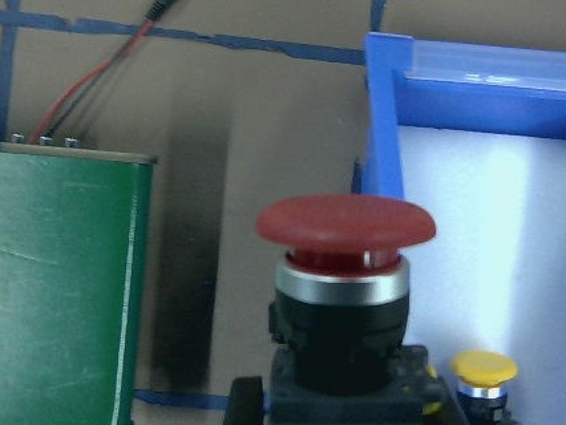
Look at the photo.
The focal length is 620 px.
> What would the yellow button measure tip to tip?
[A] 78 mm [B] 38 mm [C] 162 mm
[B] 38 mm
